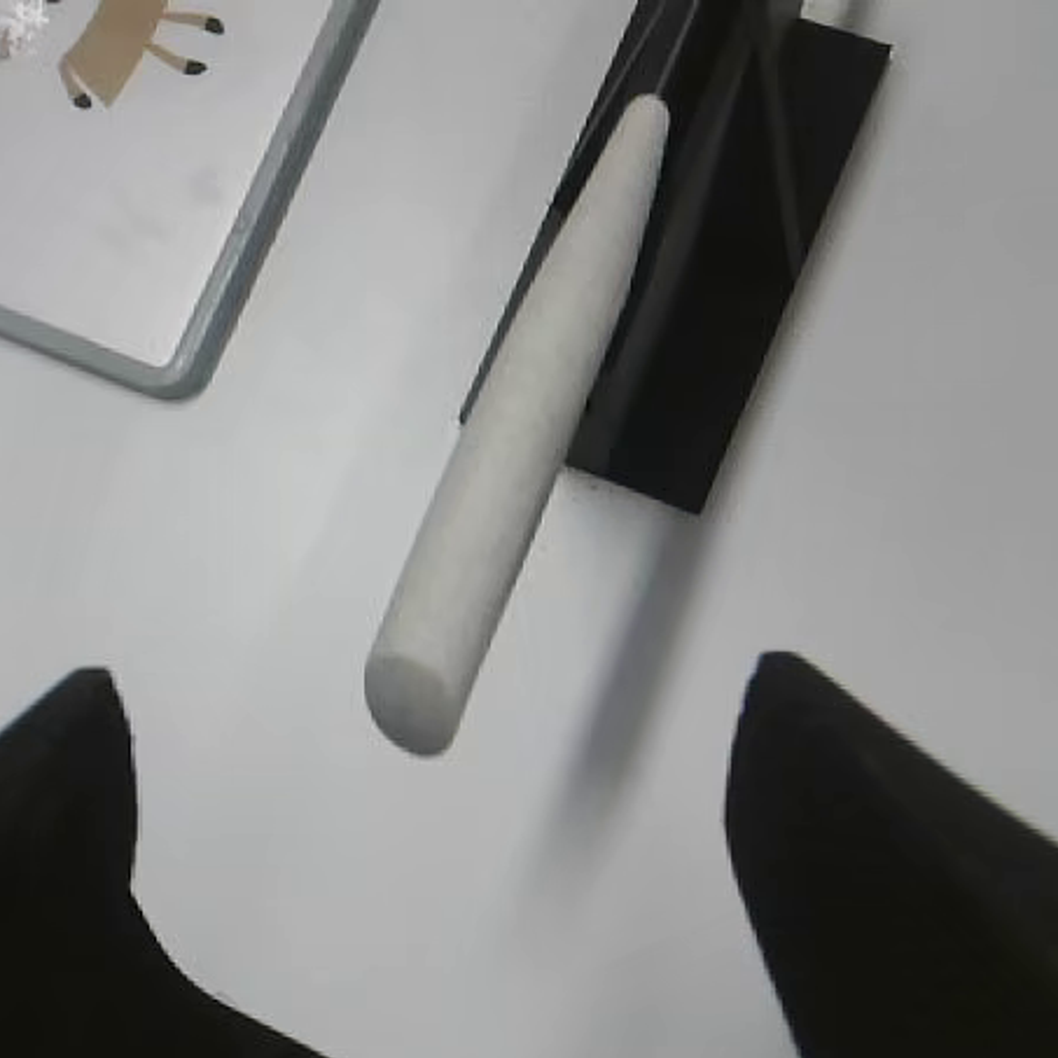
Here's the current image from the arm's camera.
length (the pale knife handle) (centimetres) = 12.8
